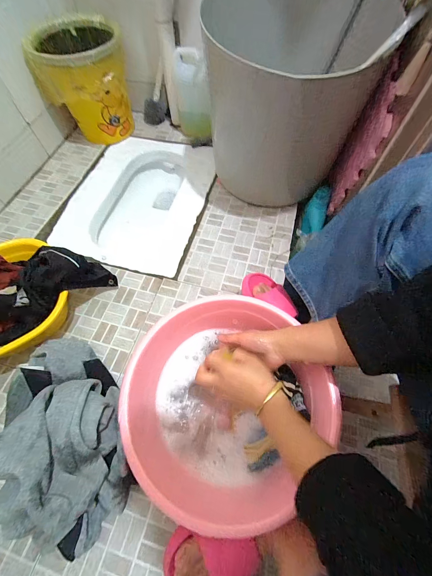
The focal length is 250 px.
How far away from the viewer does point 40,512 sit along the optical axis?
0.298m

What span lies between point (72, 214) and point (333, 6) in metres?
0.846

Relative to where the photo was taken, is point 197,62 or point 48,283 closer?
point 48,283

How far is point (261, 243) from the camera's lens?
2.246 feet

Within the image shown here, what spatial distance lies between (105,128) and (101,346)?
70.1cm

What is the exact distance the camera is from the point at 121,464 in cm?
39.6

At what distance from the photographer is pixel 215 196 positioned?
2.499 ft

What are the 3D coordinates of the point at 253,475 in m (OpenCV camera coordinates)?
(0.063, 0.316, 0.416)

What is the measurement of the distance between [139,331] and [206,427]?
0.248 meters

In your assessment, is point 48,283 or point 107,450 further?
point 48,283

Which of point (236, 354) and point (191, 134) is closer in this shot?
point (236, 354)

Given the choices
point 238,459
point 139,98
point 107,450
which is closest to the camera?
point 107,450

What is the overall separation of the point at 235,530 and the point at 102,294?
51.1 cm

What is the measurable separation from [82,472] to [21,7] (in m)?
1.183

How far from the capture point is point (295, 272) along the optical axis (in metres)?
0.479

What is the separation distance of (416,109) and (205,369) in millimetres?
514

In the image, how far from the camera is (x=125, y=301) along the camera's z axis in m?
0.602

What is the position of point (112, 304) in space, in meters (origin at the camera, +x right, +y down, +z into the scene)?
(-0.251, 0.040, 0.596)

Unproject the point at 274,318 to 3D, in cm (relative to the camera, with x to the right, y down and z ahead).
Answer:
(11.1, 5.7, 46.8)

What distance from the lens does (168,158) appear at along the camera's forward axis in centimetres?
86.9

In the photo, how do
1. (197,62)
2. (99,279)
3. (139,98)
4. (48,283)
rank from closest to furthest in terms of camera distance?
(48,283) → (99,279) → (197,62) → (139,98)

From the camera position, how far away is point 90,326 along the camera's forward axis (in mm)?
568

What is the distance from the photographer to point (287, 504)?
1.103ft
